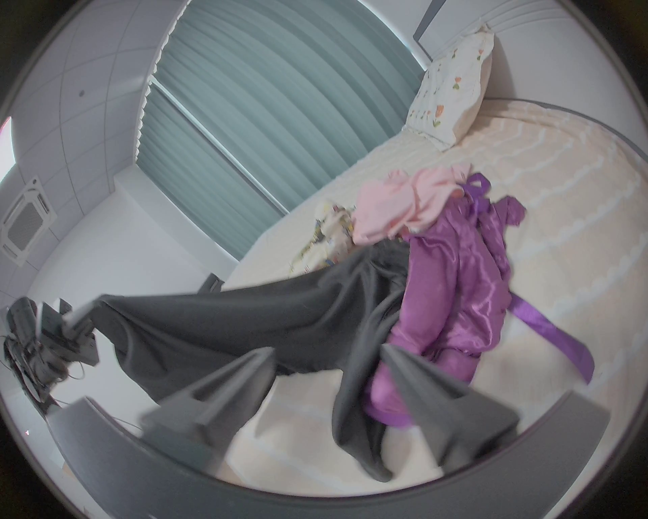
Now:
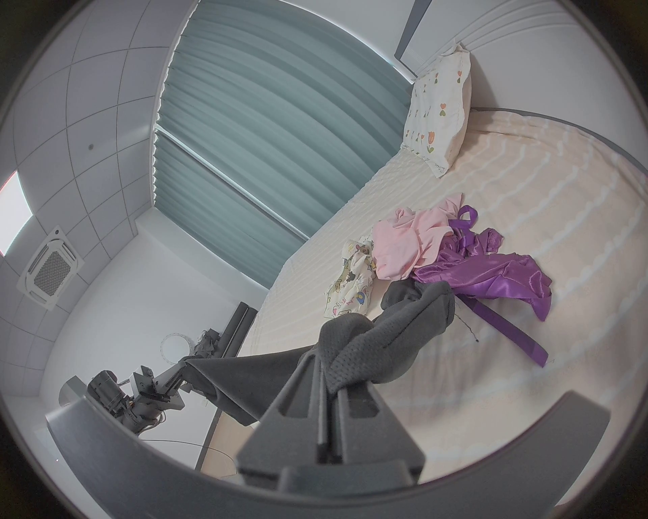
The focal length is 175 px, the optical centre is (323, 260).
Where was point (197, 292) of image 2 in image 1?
[168, 258]
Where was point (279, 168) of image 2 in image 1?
[270, 134]
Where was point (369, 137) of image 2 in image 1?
[370, 116]
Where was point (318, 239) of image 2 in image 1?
[297, 212]
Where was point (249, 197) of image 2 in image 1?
[234, 162]
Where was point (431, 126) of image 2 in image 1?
[441, 100]
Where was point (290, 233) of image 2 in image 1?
[271, 206]
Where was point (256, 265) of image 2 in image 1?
[232, 237]
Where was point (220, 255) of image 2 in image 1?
[196, 222]
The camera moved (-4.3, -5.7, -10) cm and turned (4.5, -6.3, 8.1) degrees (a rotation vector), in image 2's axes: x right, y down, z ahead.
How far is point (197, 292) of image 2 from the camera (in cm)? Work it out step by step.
In image 1: (168, 258)
Lens distortion: too large to triangulate
Estimated depth ≈ 248.7 cm
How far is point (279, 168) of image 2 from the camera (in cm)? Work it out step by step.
In image 1: (270, 134)
Lens distortion: too large to triangulate
Estimated depth ≈ 157.6 cm
